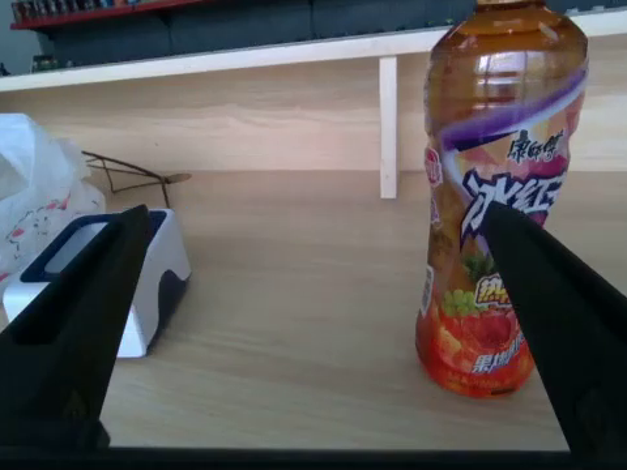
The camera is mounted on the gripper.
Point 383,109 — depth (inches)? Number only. 19.9
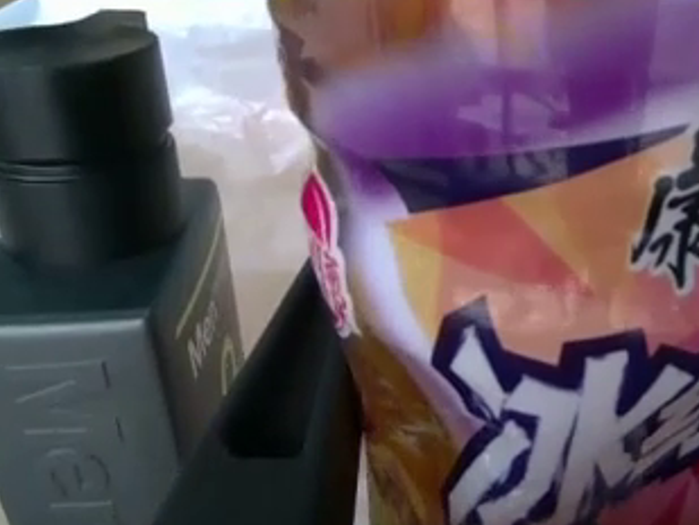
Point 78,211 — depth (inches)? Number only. 6.1
